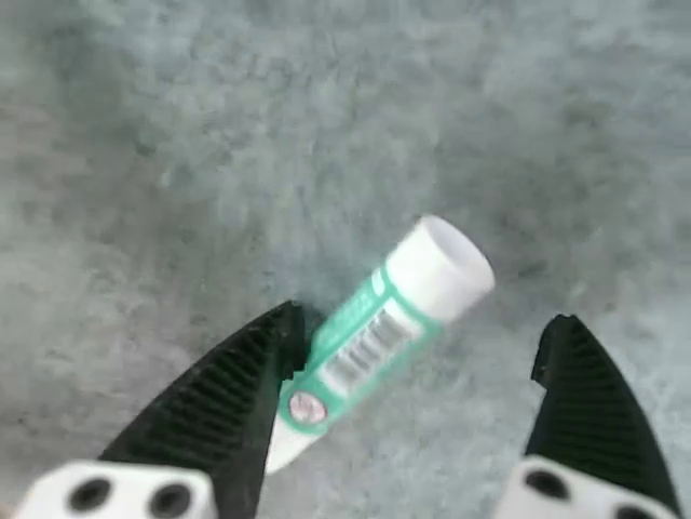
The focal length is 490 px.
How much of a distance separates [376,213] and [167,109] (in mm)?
47

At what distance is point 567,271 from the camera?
4.47 inches

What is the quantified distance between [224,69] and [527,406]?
0.392 feet

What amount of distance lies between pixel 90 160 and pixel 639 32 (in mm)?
106

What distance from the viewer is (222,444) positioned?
0.283 ft

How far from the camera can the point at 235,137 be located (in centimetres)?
9.7

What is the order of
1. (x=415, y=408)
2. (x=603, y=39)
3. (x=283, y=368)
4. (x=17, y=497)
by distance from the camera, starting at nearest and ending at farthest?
(x=603, y=39) < (x=283, y=368) < (x=415, y=408) < (x=17, y=497)

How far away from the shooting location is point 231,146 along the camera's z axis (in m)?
0.10

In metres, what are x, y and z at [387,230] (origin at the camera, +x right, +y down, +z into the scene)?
(0.010, -0.005, 0.109)

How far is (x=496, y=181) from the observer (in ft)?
0.33

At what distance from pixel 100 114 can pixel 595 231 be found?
4.14 inches

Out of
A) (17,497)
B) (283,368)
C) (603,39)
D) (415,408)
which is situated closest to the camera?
(603,39)

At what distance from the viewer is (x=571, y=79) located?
0.09 metres

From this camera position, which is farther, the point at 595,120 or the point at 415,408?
the point at 415,408

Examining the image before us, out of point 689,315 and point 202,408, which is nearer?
point 202,408

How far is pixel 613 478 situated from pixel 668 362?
7.2 centimetres

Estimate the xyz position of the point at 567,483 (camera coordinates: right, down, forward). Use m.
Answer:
(0.033, 0.033, 0.071)

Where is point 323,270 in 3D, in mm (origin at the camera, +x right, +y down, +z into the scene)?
(-4, 4, 116)

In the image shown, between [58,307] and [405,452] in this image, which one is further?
[405,452]

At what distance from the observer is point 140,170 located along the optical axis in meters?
0.10

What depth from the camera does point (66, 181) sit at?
0.10m

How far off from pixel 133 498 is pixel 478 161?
0.08 meters

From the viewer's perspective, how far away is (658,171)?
0.10m
